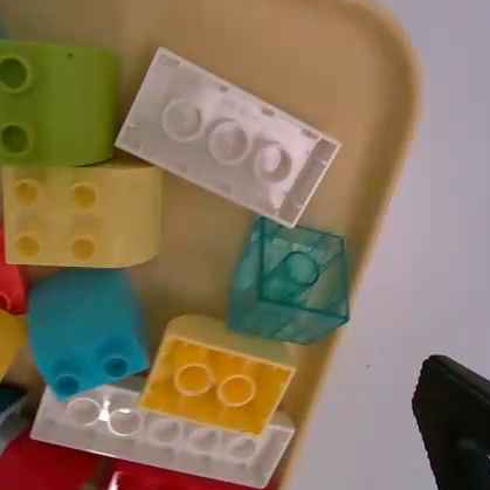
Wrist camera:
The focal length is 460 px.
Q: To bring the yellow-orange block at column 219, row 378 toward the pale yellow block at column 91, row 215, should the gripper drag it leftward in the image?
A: yes
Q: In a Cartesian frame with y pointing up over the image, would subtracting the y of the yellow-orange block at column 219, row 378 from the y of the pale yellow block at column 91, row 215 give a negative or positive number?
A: positive
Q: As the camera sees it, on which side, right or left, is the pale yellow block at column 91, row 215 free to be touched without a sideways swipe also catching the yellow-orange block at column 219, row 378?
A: left
